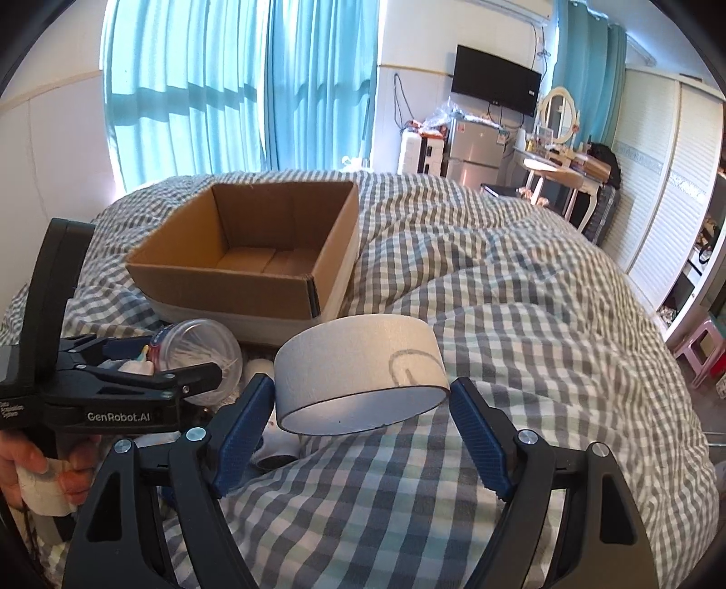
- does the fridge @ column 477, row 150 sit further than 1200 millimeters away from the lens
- yes
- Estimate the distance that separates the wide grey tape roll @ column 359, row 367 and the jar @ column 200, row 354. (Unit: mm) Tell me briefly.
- They're about 145 millimeters apart.
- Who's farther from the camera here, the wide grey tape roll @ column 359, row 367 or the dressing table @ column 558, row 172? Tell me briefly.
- The dressing table is further away.
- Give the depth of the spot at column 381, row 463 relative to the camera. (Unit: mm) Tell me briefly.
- Somewhere near 132 millimeters.
